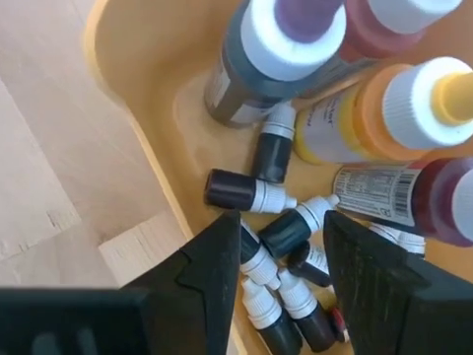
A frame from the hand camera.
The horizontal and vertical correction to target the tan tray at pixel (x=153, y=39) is 0.049 m left and 0.062 m up.
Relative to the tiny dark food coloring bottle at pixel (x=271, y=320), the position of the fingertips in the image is higher.
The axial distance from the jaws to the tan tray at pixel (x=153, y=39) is 0.040 m.
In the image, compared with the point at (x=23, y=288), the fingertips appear higher.
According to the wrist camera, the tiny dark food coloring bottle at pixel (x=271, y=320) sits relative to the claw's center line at 0.074 m down.
